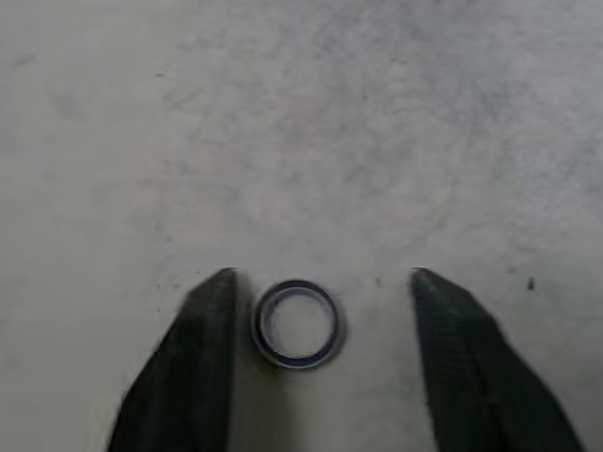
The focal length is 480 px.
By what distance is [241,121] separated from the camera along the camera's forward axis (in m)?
0.126

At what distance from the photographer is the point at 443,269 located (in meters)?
0.109

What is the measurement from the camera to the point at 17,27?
0.140 m

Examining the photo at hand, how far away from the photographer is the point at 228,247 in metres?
0.111

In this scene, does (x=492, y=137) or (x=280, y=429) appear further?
(x=492, y=137)

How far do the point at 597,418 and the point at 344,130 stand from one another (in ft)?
0.269

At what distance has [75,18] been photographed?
0.142 metres

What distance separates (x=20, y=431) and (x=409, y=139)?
0.354ft

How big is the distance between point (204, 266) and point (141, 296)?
0.050 ft

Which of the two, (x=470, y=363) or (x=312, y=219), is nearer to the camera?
(x=470, y=363)

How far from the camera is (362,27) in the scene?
0.462 feet

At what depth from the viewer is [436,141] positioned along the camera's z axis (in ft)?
0.406

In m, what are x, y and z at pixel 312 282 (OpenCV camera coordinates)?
(0.002, 0.012, 0.106)

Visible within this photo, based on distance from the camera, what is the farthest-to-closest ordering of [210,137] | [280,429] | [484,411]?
[210,137]
[280,429]
[484,411]

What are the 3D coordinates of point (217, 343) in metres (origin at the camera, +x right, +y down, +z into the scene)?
(-0.013, 0.018, 0.076)

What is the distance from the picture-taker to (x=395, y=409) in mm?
97

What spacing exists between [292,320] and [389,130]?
0.181ft
